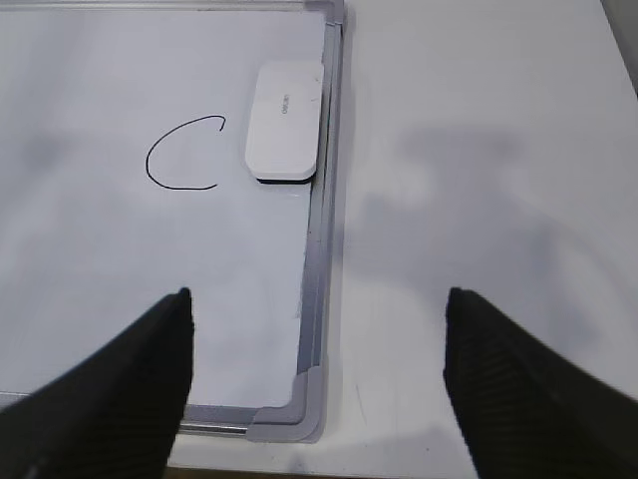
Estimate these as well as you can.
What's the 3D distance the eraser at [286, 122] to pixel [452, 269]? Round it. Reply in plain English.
Best guess: 0.19m.
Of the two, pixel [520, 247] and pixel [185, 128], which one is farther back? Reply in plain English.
Probably pixel [185, 128].
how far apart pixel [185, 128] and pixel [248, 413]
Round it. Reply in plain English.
Somewhere around 0.27m.
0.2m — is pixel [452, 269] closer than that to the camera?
no
